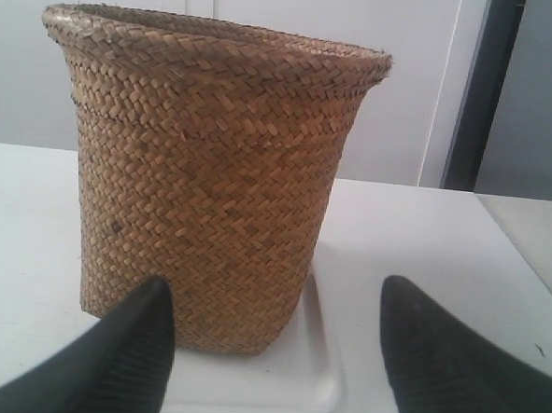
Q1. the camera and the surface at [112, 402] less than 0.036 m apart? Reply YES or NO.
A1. NO.

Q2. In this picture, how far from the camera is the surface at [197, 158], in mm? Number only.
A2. 288

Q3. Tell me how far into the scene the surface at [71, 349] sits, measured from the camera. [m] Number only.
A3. 0.086

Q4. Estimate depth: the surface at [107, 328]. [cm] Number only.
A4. 9.3

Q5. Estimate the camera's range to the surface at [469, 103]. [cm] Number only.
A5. 104.9

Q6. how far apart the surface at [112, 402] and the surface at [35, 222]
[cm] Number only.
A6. 53.2

